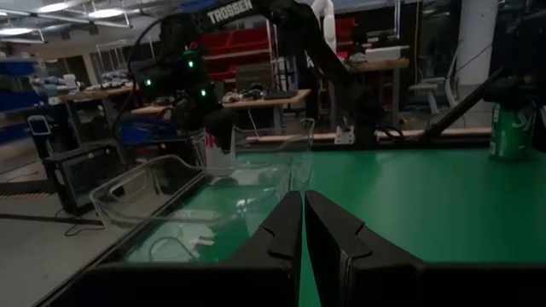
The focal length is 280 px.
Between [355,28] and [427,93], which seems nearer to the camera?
[427,93]

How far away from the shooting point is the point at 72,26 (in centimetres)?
431.1

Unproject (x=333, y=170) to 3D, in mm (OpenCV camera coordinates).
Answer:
(131, 33, 615)

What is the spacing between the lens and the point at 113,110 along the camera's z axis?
3.154m

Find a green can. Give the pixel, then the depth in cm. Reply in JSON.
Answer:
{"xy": [512, 128], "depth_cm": 54.1}

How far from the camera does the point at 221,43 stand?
11.427 feet

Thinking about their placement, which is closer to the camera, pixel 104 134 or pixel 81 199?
pixel 81 199

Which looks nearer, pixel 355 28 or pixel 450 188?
pixel 450 188

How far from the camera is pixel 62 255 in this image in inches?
67.78

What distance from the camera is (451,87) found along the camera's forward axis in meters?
3.030

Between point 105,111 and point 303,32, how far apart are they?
10.496 ft

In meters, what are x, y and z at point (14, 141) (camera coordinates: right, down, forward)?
(-3.355, -0.195, 3.516)

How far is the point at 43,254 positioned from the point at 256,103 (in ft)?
6.195

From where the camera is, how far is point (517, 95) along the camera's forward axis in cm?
54.4

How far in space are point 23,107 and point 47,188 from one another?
1.363 meters

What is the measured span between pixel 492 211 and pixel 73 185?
2712 mm

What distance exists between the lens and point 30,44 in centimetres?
432.0

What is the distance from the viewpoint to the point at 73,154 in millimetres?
2358
